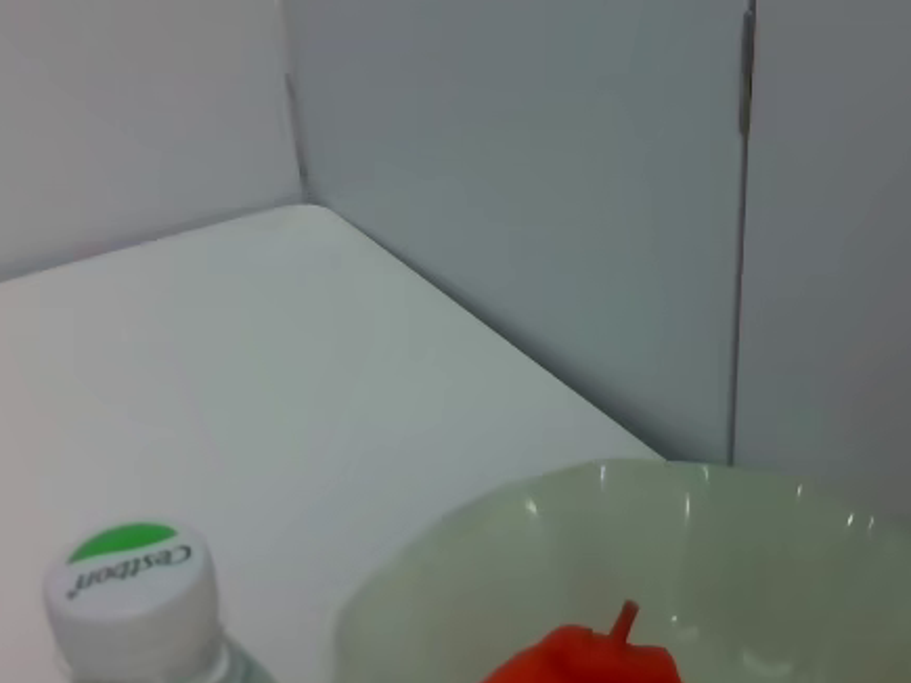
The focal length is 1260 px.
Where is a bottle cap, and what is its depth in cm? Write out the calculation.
Pixel: (130, 600)
Opposite edges: (115, 529), (151, 673)
Apparent size = √((151 - 115)² + (673 - 529)²) = 148 px
Actual size ≈ 3.0 cm
Depth = focal length × actual size / apparent size = 1260 × 3.0 / 148 = 25.5 cm
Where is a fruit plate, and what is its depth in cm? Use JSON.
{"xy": [811, 623], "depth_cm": 45.4}
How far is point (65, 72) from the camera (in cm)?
72.6
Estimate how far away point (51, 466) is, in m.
0.582
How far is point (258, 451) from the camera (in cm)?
58.8
